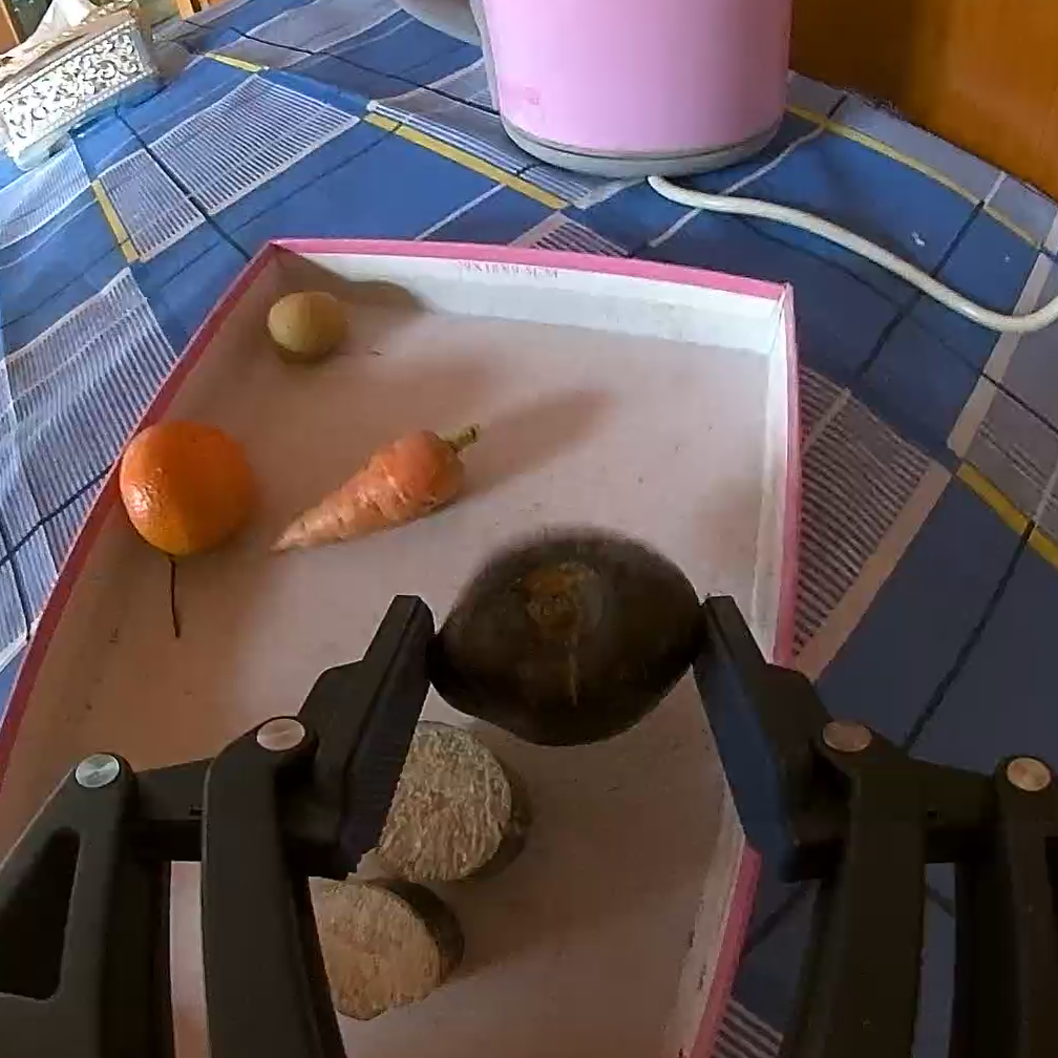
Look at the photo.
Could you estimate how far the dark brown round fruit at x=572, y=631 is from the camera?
Around 9.8 centimeters
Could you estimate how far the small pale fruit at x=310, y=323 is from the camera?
Around 20.0 centimeters
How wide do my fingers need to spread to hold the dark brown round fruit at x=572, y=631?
Around 3.8 centimeters
